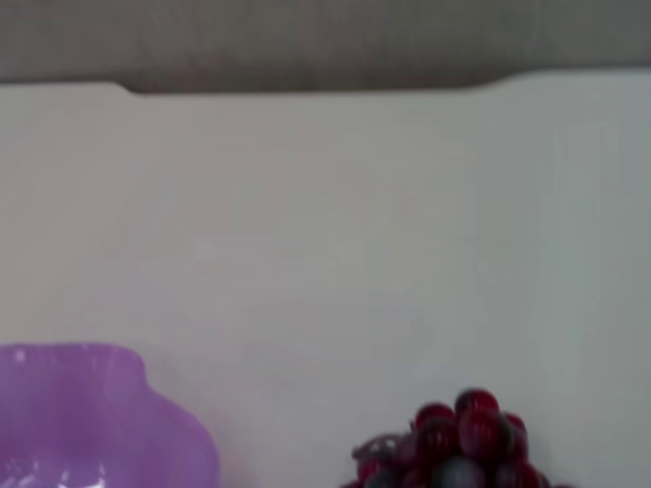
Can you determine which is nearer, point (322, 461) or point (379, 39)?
point (322, 461)

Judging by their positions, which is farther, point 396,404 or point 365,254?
point 365,254

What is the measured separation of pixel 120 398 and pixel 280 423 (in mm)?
81

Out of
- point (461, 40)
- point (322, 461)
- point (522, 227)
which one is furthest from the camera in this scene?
point (461, 40)

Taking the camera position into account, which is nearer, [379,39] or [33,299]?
[33,299]

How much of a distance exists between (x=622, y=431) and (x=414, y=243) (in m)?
0.166

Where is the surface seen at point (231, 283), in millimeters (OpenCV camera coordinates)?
(-67, 25, 408)

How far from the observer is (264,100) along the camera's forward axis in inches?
22.47

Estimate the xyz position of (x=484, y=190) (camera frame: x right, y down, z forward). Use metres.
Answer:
(0.106, -0.038, 0.428)

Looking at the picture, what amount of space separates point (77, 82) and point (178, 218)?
280 millimetres

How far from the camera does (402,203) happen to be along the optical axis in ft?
1.424

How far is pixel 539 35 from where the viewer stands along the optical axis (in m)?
0.467

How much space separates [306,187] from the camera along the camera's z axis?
1.533 ft

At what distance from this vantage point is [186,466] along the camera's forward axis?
10.91 inches

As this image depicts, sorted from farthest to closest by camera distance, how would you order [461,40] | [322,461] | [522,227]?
[461,40] > [522,227] > [322,461]

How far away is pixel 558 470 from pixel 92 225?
371 mm

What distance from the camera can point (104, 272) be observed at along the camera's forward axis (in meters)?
0.437

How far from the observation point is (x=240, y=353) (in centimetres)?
36.3

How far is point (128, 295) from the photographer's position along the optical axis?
41.5 centimetres

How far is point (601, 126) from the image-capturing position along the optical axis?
0.452 m

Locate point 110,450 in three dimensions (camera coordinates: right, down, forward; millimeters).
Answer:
(-111, 102, 310)

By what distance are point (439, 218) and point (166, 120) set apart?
297 mm

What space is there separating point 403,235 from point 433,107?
15.2cm
